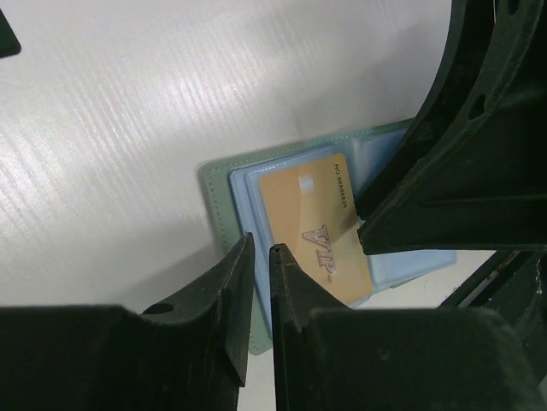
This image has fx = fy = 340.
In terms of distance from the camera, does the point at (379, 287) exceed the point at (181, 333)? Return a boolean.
True

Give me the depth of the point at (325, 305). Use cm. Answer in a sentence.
I'd say 8.0 cm.

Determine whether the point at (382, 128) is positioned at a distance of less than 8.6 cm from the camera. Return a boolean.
False

